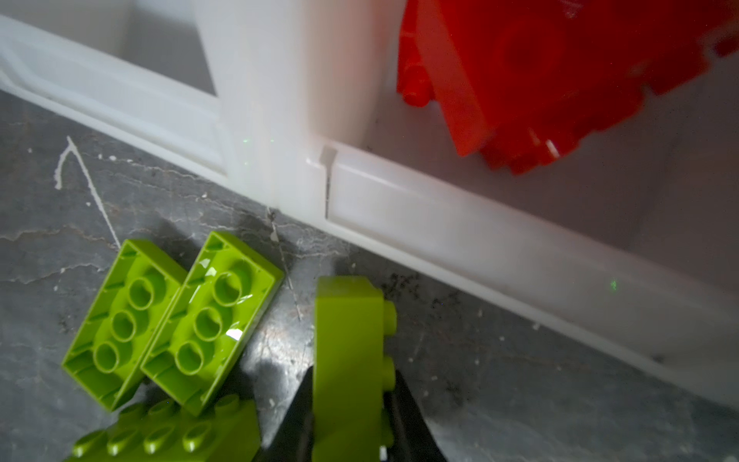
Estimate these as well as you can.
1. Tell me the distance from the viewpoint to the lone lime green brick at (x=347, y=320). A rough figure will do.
70 mm
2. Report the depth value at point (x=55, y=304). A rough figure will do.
132 mm
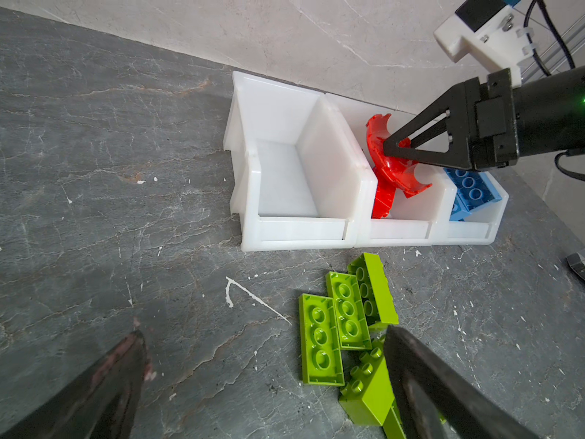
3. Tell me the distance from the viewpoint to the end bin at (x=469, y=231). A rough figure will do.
344 mm
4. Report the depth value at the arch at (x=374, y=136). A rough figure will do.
284 mm
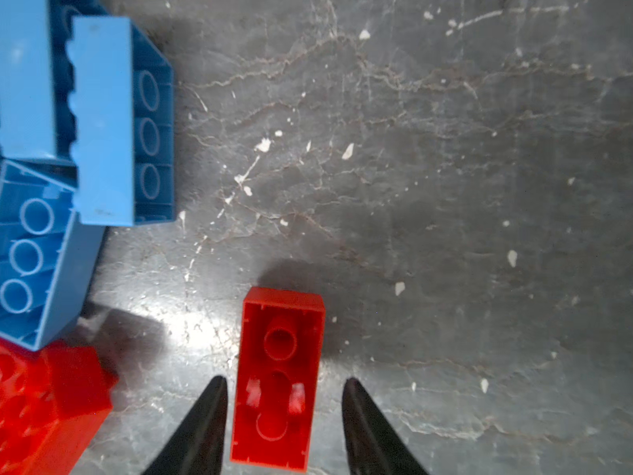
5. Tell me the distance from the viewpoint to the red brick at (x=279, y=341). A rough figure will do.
104 mm
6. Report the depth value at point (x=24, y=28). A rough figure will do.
77 mm
